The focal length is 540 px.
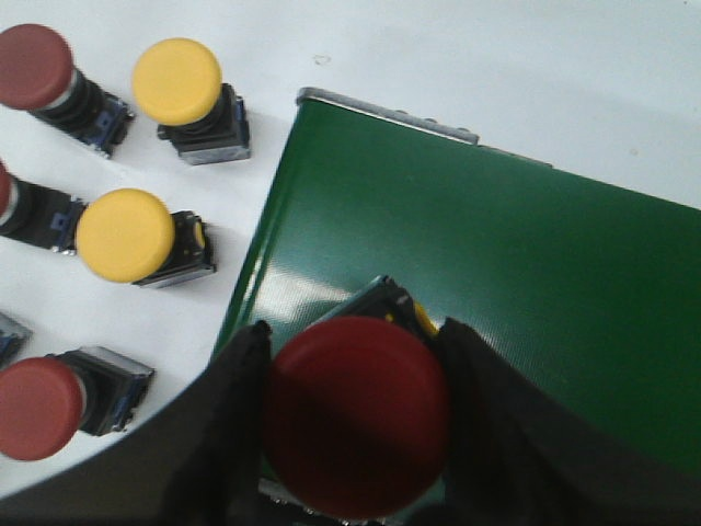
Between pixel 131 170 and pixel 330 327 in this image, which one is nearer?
pixel 330 327

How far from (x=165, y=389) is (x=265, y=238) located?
0.377 feet

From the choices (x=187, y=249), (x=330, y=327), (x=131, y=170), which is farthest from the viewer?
(x=131, y=170)

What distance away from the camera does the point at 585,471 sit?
6.7cm

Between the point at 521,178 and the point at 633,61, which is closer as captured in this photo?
the point at 521,178

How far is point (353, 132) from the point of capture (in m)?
0.228

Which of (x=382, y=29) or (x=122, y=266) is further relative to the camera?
(x=382, y=29)

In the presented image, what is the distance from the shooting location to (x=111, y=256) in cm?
21.6

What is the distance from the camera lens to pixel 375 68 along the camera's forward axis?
307mm

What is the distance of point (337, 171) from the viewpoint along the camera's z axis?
22.6 centimetres

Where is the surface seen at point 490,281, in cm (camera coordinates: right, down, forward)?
(5.6, 1.7, 21.9)

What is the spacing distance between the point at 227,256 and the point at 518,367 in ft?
0.522

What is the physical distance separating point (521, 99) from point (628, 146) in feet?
0.207

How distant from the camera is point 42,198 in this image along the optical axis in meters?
0.254

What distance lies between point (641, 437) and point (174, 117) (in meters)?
0.226

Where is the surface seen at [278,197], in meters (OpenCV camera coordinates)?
(-0.031, -0.017, 0.227)

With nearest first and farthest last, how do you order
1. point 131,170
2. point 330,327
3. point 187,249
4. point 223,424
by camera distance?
point 223,424
point 330,327
point 187,249
point 131,170

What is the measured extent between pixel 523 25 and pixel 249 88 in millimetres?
161

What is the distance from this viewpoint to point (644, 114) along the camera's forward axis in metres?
0.301

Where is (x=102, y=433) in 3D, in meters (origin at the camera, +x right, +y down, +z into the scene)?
(-0.115, 0.090, 0.250)

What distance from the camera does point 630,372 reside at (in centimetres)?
21.3

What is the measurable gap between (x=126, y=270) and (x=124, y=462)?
16.0 cm

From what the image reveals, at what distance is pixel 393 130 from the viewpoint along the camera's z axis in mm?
228
